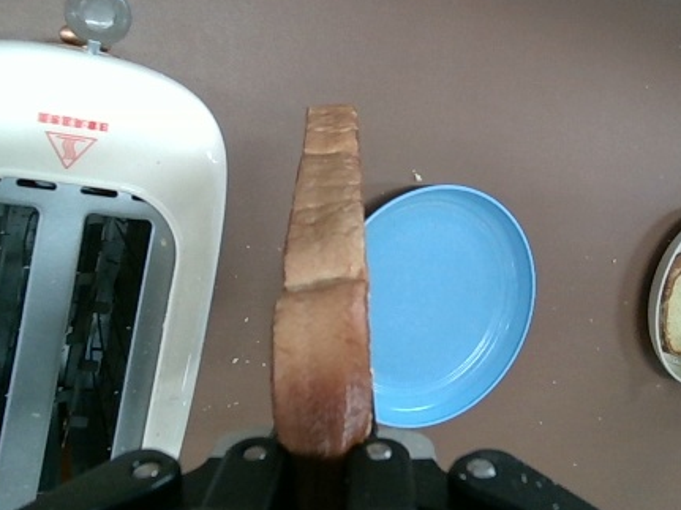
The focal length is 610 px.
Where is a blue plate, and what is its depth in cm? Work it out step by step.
Location: (444, 308)
Edge pixels: (447, 186), (458, 416)
Apparent span = sqrt((458 - 447)^2 + (416 - 186)^2) = 230 px
Actual span ≈ 19.5 cm
Distance from the camera = focal length * actual span / apparent span = 610 * 19.5 / 230 = 51.7 cm
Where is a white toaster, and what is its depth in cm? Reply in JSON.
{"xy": [65, 166], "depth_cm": 22.7}
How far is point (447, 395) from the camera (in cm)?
51.3
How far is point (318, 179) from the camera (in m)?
0.172
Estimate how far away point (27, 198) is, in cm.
22.6
